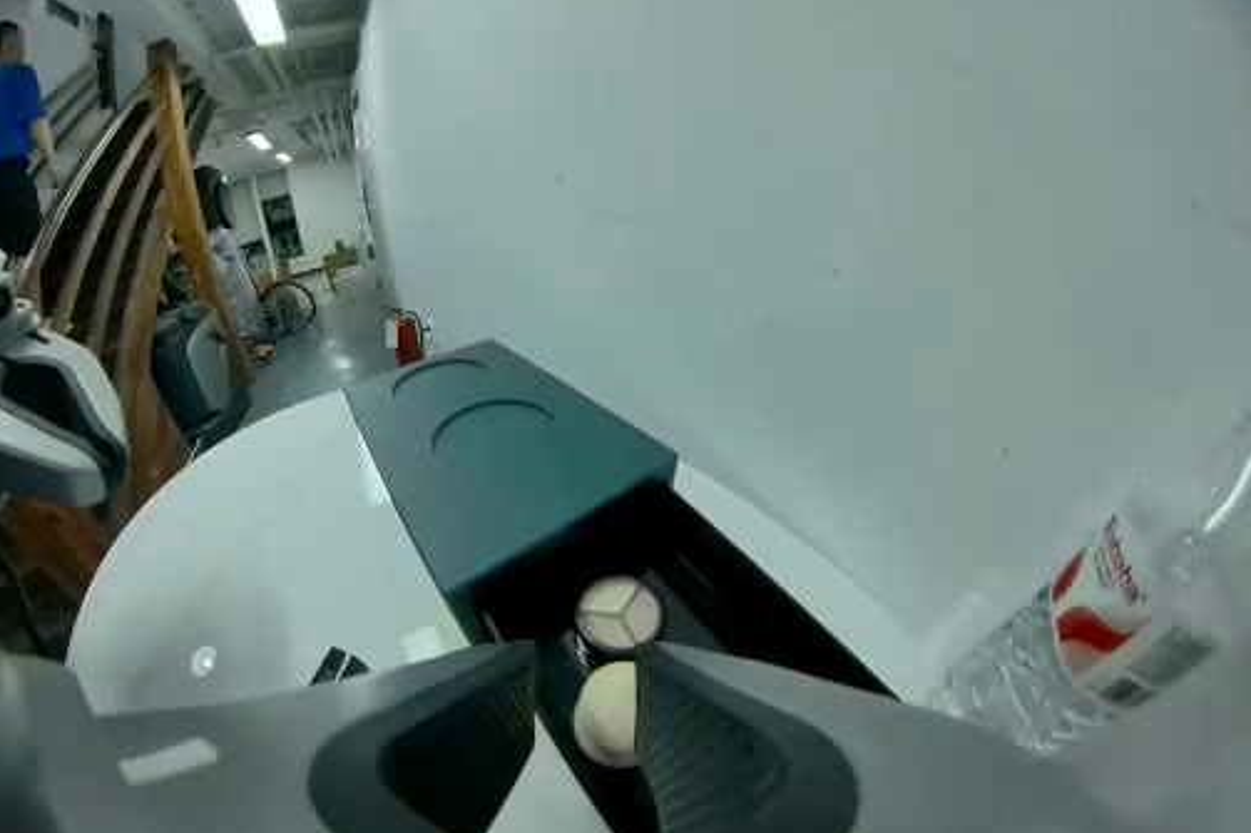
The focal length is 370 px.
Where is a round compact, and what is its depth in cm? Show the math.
Location: (620, 620)
Edge pixels: (582, 633), (655, 596)
Span in pixels = sqrt((655 - 582)**2 + (633 - 596)**2) = 82 px
Physical span ~ 4.4 cm
Distance = focal length * physical span / span in pixels = 370 * 4.4 / 82 = 19.9 cm
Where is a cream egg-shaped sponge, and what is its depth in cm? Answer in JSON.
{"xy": [608, 714], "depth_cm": 13.1}
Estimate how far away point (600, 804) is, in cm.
13.7
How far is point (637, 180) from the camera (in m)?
0.265
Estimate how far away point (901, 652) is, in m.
0.182
